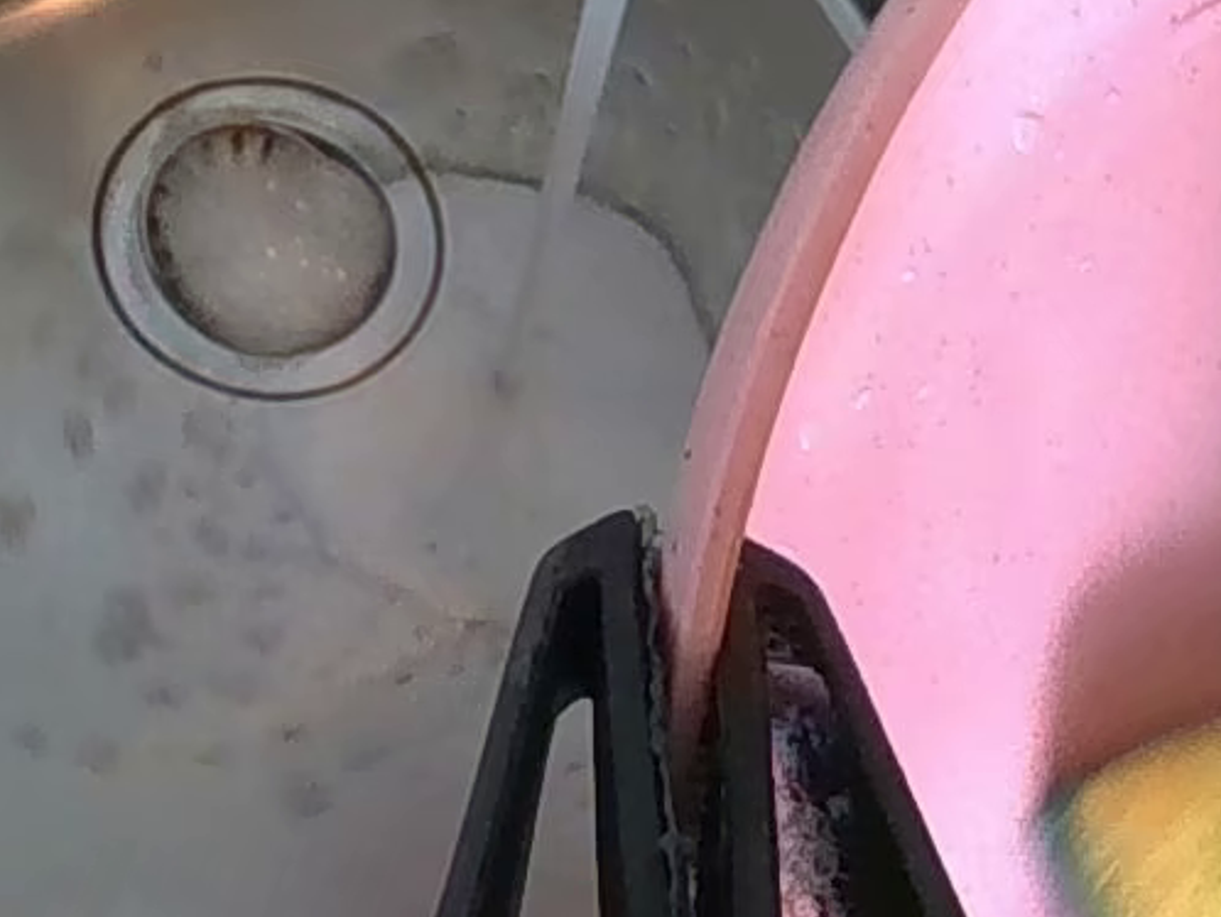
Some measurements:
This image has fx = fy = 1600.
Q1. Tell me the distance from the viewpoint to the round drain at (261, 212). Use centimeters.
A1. 54.6 cm

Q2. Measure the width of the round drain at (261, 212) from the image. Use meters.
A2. 0.116 m

